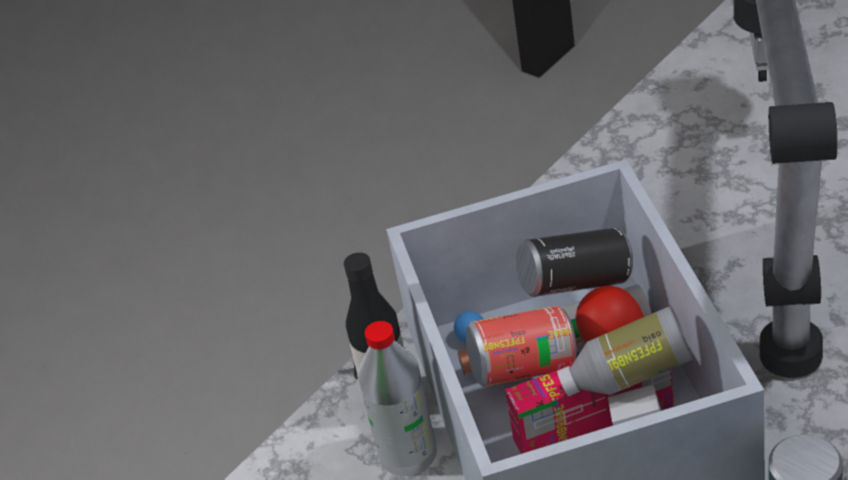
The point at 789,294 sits 1.78 m from the camera.
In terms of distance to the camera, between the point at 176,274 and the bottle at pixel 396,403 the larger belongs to the point at 176,274.
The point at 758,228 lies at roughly 2.06 m from the camera.
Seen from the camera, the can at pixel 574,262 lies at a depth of 1.83 m.
